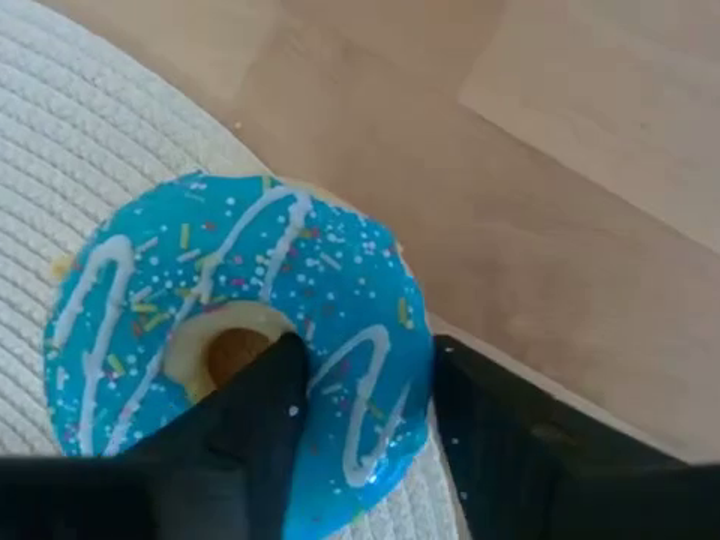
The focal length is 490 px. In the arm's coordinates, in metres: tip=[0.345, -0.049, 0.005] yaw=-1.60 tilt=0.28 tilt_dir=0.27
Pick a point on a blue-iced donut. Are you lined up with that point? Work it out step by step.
Blue-iced donut: pixel (237, 345)
Spot straight below the gripper: (377, 352)
Offset right in the picture ≈ -0.031 m
Offset up in the picture ≈ 0.002 m
Picture right, in the arm's axes = (cos(yaw), sin(yaw)) = (cos(-1.60), sin(-1.60)) = (-0.029, -1.000)
Picture up, in the arm's axes = (-sin(yaw), cos(yaw)) = (1.000, -0.029)
Move = offset right × picture right + offset up × picture up = -0.031 × (-0.029, -1.000) + 0.002 × (1.000, -0.029) = (0.003, 0.031) m
Goal = tip + move = (0.345, -0.049) + (0.003, 0.031) = (0.348, -0.018) m
Distance to move = √(0.003² + 0.031²) = 0.031 m
Lined up (within 0.02 m)? 0.031 ≥ 0.02, so no
